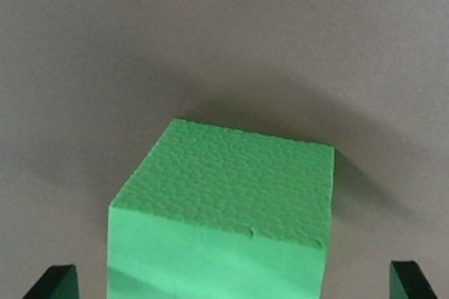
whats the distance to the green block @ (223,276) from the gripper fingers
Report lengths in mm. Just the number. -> 25
